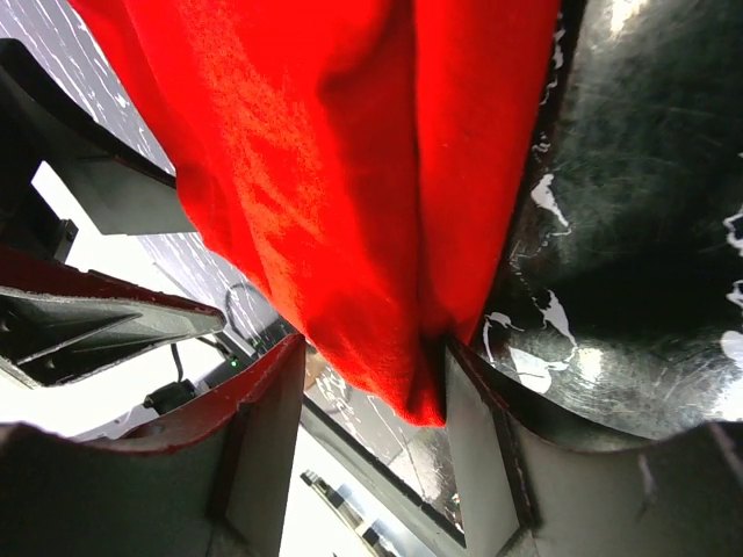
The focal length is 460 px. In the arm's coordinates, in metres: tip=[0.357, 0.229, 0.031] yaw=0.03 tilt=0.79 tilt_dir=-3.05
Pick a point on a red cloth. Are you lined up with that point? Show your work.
Red cloth: at (344, 138)
Where the gripper would land if lowered vertically: (370, 342)
Gap right in the image ≈ -0.009 m
Gap up in the image ≈ 0.071 m
Image right, in the arm's axes = (cos(yaw), sin(yaw)) = (cos(0.03), sin(0.03)) = (1.000, 0.030)
Image up, in the arm's axes = (-sin(yaw), cos(yaw)) = (-0.030, 1.000)
Move = gap right × image right + gap up × image up = -0.009 × (1.000, 0.030) + 0.071 × (-0.030, 1.000) = (-0.011, 0.071) m
New position = tip + move = (0.357, 0.229) + (-0.011, 0.071) = (0.346, 0.300) m
Length of the move = √((-0.011)² + 0.071²) = 0.072 m
Lined up (within 0.02 m)? 0.072 ≥ 0.02, so no
